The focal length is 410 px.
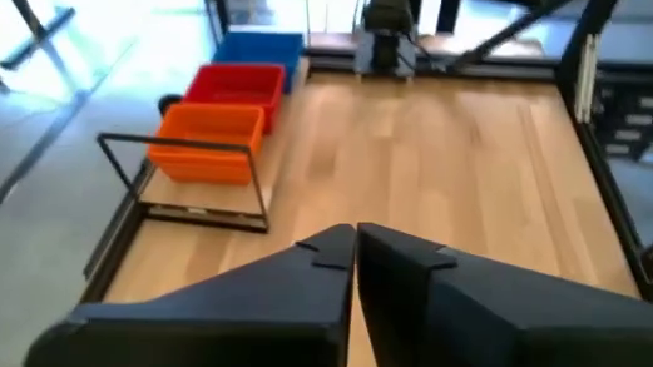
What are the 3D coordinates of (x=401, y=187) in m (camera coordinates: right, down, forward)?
(0.126, 0.006, 0.686)

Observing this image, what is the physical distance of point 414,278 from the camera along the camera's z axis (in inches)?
2.86

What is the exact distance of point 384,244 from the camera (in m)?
0.09

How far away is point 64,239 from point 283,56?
4.265 ft

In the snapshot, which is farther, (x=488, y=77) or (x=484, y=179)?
(x=488, y=77)

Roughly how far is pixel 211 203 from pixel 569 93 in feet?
2.41

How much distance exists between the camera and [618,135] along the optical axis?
914 millimetres

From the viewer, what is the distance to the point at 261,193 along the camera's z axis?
0.62 meters

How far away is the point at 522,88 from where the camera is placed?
2.834 ft

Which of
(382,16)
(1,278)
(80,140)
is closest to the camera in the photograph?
(382,16)

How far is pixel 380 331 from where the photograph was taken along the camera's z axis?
7.9 cm

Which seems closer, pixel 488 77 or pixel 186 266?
pixel 186 266

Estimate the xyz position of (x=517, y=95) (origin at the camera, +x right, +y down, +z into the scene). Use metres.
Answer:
(0.397, -0.183, 0.848)

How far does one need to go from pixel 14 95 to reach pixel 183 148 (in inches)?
89.19

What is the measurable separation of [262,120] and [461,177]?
0.35m

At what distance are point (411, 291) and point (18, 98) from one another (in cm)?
276.0

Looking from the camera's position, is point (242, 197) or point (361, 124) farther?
point (361, 124)

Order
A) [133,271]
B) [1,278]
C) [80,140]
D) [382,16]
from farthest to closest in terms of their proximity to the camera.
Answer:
[80,140] > [1,278] > [382,16] > [133,271]

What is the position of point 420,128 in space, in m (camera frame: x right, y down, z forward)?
(0.180, -0.106, 0.781)

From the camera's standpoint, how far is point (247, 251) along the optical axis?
1.989ft

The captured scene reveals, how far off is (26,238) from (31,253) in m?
0.09

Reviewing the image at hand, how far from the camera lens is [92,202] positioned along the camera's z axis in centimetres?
166.9

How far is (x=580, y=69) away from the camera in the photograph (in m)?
0.79
